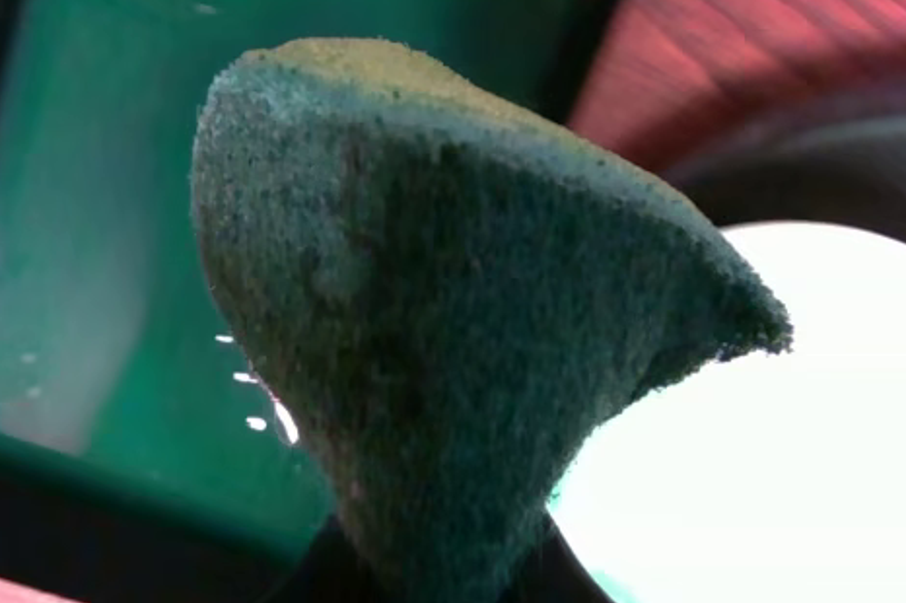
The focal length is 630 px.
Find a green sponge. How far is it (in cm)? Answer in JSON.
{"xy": [475, 283], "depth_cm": 6.1}
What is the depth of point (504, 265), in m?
0.06
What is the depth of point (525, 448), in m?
0.06
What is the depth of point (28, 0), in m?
0.21
